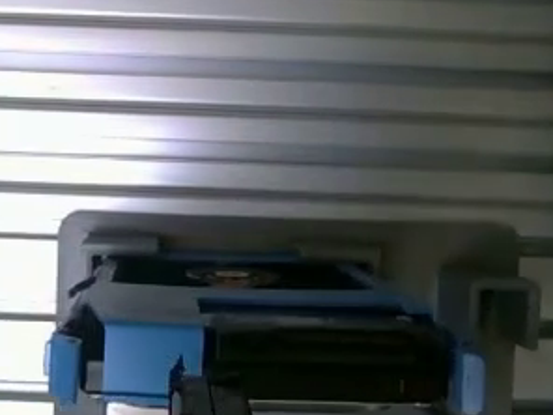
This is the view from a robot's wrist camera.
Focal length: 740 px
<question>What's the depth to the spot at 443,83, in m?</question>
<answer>0.363</answer>
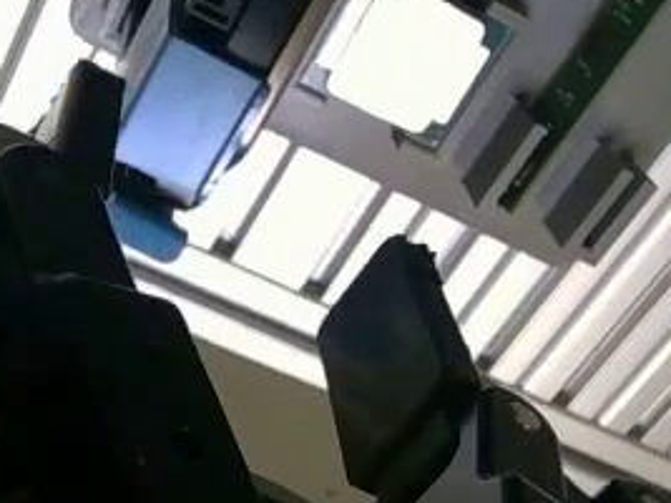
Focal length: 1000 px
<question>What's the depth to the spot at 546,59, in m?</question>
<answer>0.339</answer>
